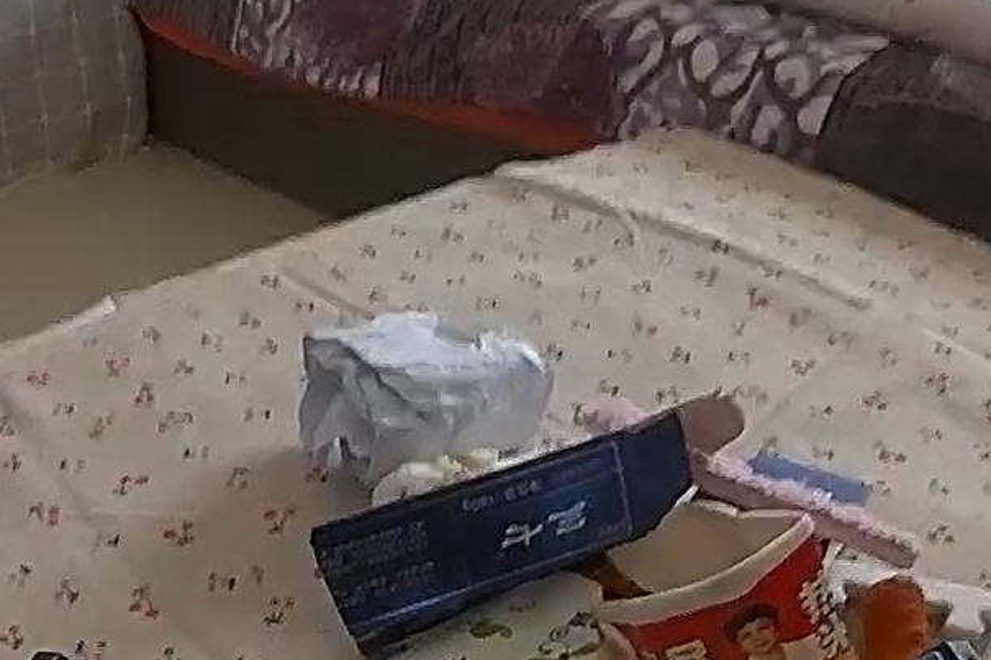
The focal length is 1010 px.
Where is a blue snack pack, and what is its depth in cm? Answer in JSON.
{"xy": [407, 569], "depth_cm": 31.4}
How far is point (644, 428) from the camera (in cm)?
33.7
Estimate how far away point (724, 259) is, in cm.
61.3
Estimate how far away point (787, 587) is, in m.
0.288
